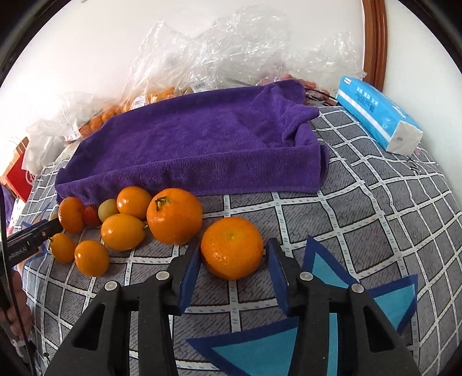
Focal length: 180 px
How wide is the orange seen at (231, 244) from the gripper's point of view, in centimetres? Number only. 3.7
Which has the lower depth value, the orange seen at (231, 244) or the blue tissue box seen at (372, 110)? orange
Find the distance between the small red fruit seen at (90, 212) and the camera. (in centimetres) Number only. 14.1
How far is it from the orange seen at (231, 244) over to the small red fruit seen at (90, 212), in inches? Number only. 6.1
